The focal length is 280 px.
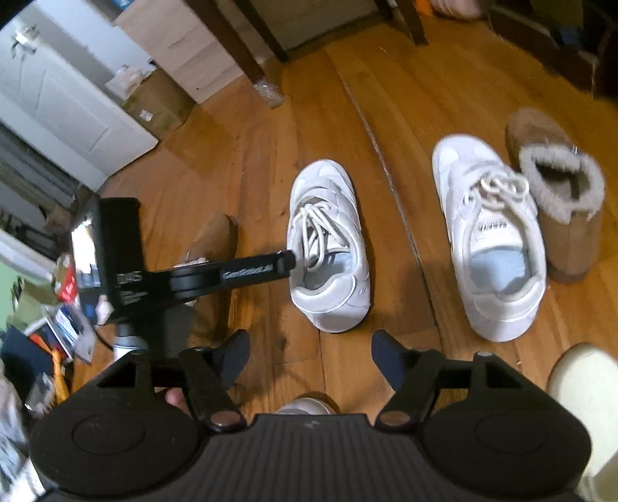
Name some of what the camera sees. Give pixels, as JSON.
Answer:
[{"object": "white door", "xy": [58, 96]}, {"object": "cream slide", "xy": [583, 405]}]

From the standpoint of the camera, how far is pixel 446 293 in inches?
10.46

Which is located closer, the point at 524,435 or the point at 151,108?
the point at 524,435

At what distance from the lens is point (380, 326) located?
0.284m

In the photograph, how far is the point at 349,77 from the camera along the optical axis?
0.548 meters

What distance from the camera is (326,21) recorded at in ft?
2.389

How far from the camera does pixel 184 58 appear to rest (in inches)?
31.62

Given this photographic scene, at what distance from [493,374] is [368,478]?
0.185 feet

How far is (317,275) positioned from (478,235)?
0.163m

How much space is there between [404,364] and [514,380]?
0.039m

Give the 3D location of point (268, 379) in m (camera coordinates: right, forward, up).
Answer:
(-0.048, 0.315, -0.133)

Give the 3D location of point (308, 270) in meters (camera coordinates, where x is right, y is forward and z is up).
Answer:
(-0.001, 0.292, -0.005)

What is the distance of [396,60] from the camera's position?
50.6 cm

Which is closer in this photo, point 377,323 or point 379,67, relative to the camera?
point 377,323

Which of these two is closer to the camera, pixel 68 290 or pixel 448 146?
pixel 448 146

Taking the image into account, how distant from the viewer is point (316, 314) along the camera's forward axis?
272 millimetres

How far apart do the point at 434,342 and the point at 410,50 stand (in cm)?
64.8

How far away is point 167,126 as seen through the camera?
985 mm
